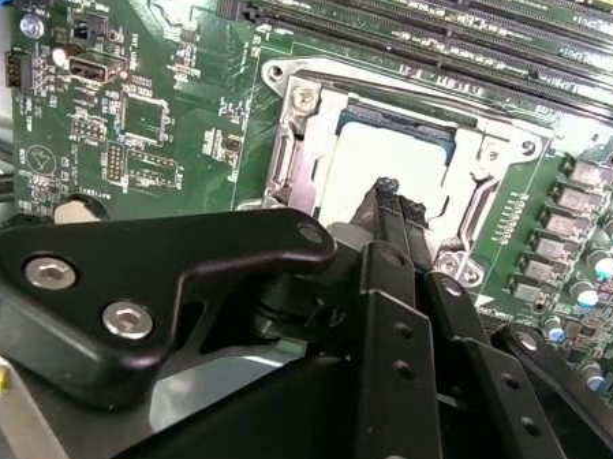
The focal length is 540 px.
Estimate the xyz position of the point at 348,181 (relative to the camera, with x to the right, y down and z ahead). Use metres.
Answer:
(0.016, -0.018, 0.200)

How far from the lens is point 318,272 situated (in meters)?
0.11

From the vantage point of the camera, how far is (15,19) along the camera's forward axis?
0.20m

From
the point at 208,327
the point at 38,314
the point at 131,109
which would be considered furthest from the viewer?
the point at 131,109

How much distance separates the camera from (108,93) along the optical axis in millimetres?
208

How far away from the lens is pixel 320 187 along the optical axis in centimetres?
20.3

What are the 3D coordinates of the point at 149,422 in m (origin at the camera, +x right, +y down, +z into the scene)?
(-0.021, 0.026, 0.073)

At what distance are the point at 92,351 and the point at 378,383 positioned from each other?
37 millimetres

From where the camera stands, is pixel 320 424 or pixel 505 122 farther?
pixel 505 122

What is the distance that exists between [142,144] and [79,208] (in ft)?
0.12

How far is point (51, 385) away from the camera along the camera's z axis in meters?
0.07

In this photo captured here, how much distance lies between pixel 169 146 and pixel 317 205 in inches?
2.40

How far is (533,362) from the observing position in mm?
107

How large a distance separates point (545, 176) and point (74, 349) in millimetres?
176

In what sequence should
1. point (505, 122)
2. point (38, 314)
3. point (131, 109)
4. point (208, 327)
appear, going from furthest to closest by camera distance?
point (131, 109), point (505, 122), point (208, 327), point (38, 314)

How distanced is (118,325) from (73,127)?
167 mm

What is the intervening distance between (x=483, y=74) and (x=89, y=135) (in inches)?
5.85

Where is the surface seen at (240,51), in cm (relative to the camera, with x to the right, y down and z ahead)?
(-2.3, -6.2, 19.4)

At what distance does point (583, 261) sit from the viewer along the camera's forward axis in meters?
0.21

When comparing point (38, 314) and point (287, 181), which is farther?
point (287, 181)

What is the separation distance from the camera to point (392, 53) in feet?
0.60

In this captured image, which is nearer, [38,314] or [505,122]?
[38,314]

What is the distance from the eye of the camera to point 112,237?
8.6cm
